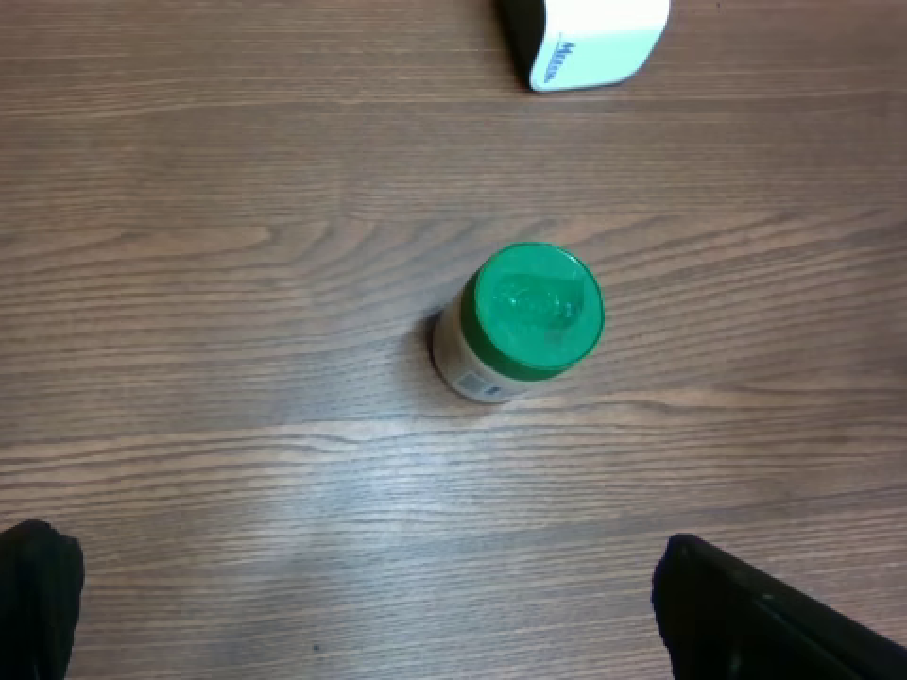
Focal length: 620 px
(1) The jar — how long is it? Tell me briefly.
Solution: I'd guess 9.5cm.
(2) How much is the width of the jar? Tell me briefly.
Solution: The jar: about 6.0cm.
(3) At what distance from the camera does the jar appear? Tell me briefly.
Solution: About 28.7cm from the camera.
